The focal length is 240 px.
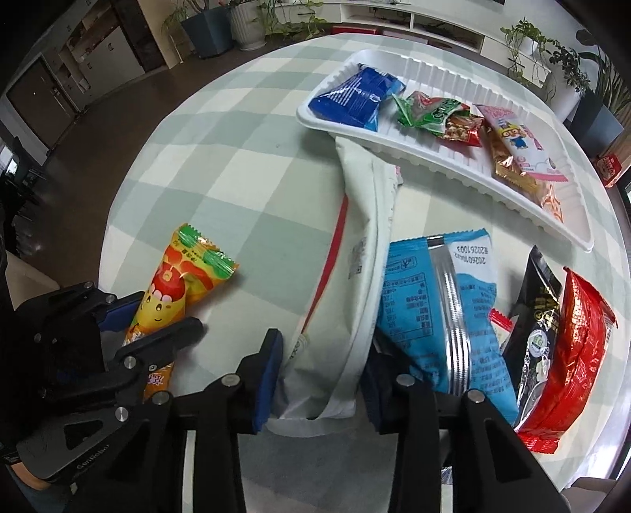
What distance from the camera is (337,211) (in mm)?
150

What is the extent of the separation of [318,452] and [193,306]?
116 millimetres

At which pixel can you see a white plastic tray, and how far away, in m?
[434,158], 0.127 m

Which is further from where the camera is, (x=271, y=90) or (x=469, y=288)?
(x=271, y=90)

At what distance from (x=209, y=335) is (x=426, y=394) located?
121 millimetres

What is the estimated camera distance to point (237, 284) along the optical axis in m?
0.141

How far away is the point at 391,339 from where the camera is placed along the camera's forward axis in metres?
0.093

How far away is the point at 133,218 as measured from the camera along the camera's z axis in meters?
0.169

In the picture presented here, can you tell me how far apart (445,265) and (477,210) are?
90 mm

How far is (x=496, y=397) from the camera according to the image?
2.57 inches

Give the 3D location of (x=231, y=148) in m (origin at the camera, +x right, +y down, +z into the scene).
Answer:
(-0.073, -0.106, 0.179)

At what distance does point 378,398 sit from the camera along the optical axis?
6.7 cm

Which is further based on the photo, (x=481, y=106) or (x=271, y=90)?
(x=271, y=90)

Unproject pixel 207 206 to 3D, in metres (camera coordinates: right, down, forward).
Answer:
(-0.081, -0.050, 0.162)

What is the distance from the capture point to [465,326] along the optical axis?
0.078 meters

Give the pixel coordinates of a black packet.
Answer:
[536, 312]

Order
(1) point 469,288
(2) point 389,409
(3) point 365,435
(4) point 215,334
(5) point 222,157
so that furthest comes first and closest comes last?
(5) point 222,157, (4) point 215,334, (3) point 365,435, (1) point 469,288, (2) point 389,409

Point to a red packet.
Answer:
(568, 355)

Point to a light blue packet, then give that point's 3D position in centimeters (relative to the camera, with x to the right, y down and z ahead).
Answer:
(442, 300), at (4.9, 1.1, 8.5)

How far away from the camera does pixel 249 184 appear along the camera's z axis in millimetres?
163

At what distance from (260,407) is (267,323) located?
6.5 cm
